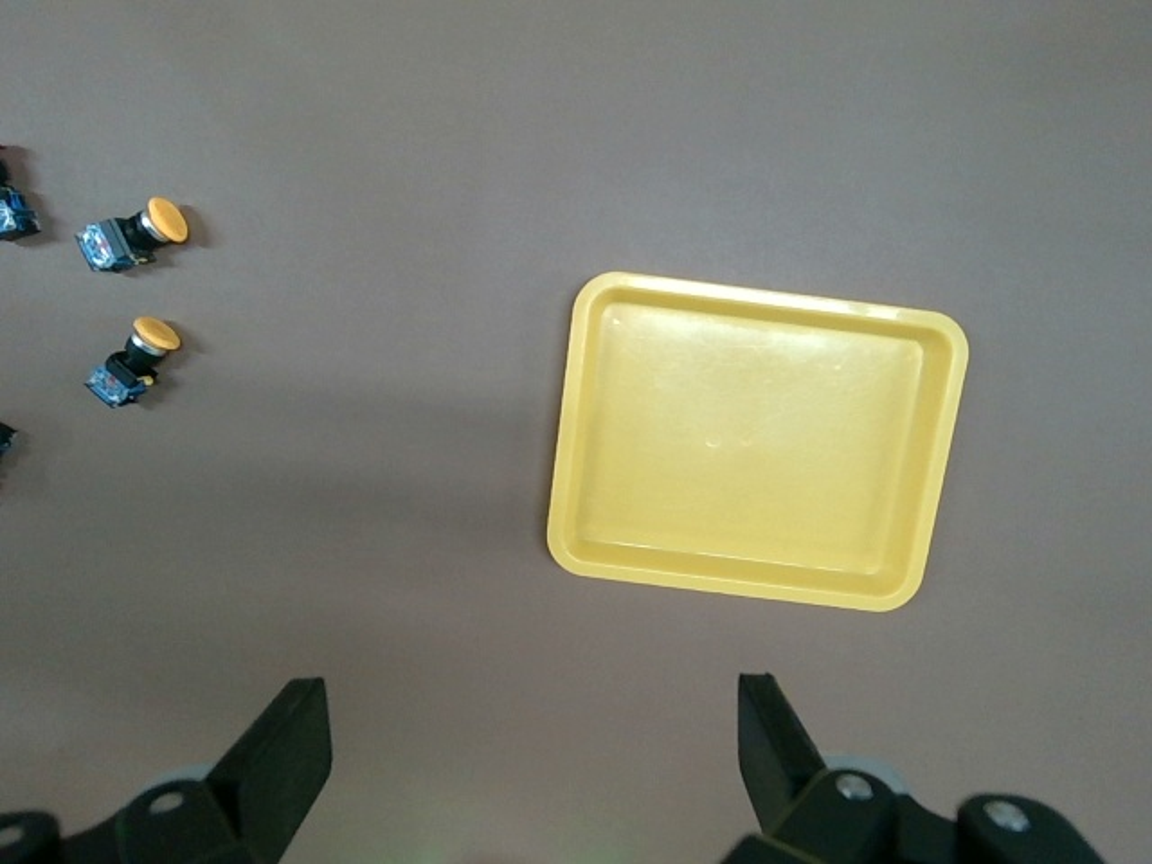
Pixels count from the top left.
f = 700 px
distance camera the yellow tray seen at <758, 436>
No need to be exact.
about 62 centimetres
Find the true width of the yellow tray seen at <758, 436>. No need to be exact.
about 33 centimetres
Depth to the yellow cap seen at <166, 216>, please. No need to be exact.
about 57 centimetres
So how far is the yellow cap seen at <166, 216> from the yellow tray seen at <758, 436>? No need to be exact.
about 54 centimetres
